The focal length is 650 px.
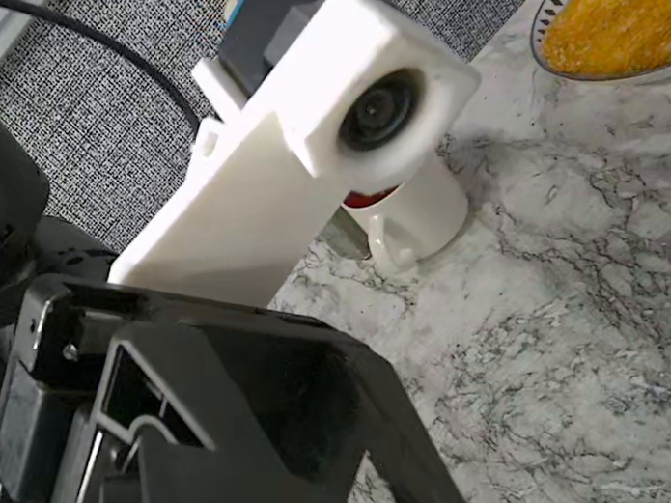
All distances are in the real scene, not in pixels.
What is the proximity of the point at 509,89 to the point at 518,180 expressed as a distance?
0.124 metres

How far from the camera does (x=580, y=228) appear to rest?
0.582m

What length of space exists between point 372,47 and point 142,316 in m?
0.068

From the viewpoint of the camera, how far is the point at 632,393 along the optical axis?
48.0 centimetres

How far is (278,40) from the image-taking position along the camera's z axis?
0.476 ft

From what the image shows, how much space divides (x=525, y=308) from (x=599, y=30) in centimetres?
21.0

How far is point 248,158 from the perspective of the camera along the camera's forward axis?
14.6 centimetres

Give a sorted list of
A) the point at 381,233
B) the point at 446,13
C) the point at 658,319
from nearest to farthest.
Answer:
the point at 658,319 → the point at 381,233 → the point at 446,13

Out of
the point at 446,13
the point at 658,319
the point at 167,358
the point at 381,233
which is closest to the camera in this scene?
the point at 167,358

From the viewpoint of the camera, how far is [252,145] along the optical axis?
14.4 cm

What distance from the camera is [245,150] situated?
0.144 metres

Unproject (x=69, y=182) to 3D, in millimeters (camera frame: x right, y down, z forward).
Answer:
(-299, -76, 692)

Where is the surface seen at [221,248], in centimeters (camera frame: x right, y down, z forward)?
(-2.9, -0.1, 16.1)

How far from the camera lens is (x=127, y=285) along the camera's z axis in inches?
6.15

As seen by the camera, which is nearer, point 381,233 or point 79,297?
point 79,297

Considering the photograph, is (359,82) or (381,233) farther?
(381,233)

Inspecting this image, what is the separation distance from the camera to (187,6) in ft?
2.291

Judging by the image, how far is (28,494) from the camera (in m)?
0.130

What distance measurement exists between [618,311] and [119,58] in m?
0.498

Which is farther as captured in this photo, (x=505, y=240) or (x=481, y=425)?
(x=505, y=240)

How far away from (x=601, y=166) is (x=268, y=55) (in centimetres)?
50.9

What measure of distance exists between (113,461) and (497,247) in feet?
1.709

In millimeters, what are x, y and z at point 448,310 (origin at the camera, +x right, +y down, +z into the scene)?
(86, 48, 604)
